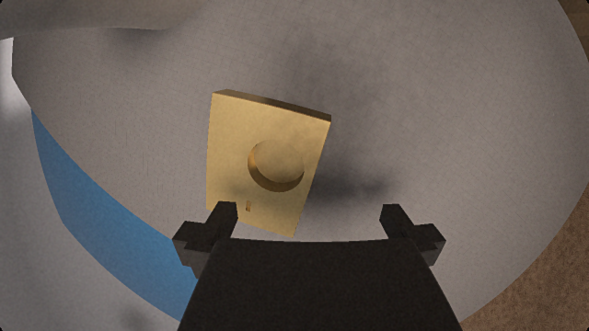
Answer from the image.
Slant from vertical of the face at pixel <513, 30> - 90 degrees
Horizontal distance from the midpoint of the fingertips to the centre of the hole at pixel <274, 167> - 3.6 cm
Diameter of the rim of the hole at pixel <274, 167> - 4.3 cm
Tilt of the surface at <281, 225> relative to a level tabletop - 0 degrees
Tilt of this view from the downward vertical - 27 degrees
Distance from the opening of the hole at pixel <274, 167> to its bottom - 1.5 cm
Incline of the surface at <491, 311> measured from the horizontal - 90 degrees
